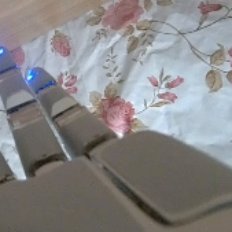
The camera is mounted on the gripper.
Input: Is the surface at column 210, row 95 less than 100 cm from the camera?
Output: Yep.
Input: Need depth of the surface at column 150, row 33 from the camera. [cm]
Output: 53.6
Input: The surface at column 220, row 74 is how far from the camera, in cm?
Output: 52.5
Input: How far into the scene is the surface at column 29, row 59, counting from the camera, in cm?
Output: 54.3
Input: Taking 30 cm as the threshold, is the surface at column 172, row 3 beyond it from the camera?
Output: Yep.
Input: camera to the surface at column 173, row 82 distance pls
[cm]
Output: 52.6
